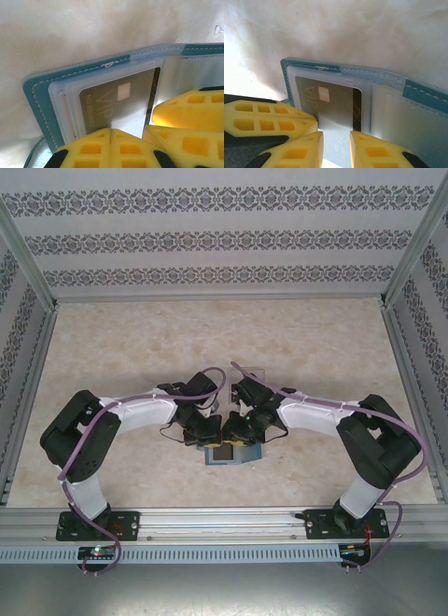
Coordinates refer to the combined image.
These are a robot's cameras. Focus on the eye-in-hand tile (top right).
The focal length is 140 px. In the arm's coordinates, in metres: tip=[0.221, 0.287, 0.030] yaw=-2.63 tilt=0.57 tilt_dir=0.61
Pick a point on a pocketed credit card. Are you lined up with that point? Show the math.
Pocketed credit card: pixel (329, 103)
Going straight down, the gripper lands at: (344, 128)
Offset right in the image ≈ -0.013 m
Offset up in the image ≈ 0.018 m
Image right, in the arm's axes = (cos(yaw), sin(yaw)) = (cos(-2.63), sin(-2.63)) = (-0.872, -0.490)
Image up, in the arm's axes = (-sin(yaw), cos(yaw)) = (0.490, -0.872)
Move = offset right × image right + offset up × image up = -0.013 × (-0.872, -0.490) + 0.018 × (0.490, -0.872) = (0.020, -0.009) m
Goal = tip + move = (0.221, 0.287) + (0.020, -0.009) = (0.241, 0.278) m
Length of the move = √(0.020² + (-0.009)²) = 0.022 m
Lined up (within 0.02 m)? 0.022 ≥ 0.02, so no
